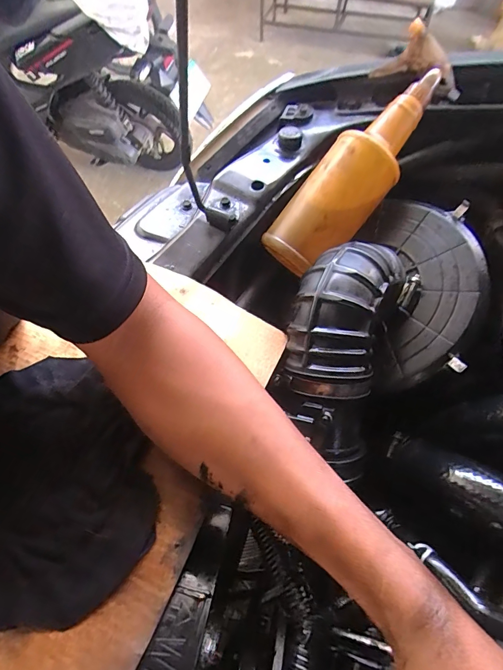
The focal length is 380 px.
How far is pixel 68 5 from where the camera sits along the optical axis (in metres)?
1.322

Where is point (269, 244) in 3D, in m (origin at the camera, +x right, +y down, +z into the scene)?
(0.021, -0.105, 0.440)

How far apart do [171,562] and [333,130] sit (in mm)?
511

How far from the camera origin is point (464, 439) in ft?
1.332

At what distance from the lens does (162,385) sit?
26.4cm

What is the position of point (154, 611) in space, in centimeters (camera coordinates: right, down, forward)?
(-6.4, 18.3, 25.1)

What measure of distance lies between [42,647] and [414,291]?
1.448 ft

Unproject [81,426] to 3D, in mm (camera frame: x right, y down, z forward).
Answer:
(-139, 75, 311)

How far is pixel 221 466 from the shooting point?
0.839 ft

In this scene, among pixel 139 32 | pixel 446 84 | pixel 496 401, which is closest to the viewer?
pixel 496 401

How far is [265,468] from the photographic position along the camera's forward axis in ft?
0.797

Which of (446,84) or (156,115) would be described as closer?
(446,84)

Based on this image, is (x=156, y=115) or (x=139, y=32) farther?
(x=156, y=115)

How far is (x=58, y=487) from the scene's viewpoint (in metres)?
0.288

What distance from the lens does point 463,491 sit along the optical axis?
355 mm

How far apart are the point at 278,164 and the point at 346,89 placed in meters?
0.146

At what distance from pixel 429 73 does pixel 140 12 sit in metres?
1.254

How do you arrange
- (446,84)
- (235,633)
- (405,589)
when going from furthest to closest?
(446,84), (235,633), (405,589)

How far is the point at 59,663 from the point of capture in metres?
0.238

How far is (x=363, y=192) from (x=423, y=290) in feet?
0.421

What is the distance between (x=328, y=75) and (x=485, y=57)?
0.198m

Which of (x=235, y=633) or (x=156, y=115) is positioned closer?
(x=235, y=633)

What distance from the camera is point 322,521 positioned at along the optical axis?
0.752ft
